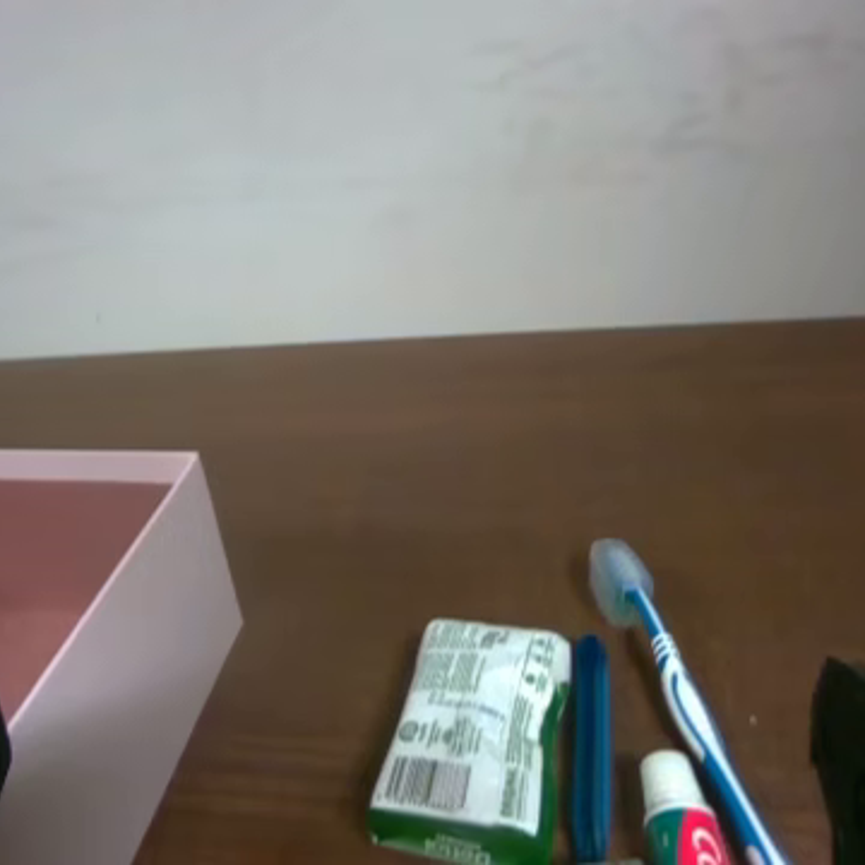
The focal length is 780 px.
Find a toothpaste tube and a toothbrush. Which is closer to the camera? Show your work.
Toothpaste tube: pixel (690, 815), depth ≈ 22.9 cm
Toothbrush: pixel (621, 577), depth ≈ 32.5 cm
Depths: 22.9 < 32.5
Closer: toothpaste tube
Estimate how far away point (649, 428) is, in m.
0.47
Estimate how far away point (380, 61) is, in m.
0.53
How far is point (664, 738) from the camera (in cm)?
28.1
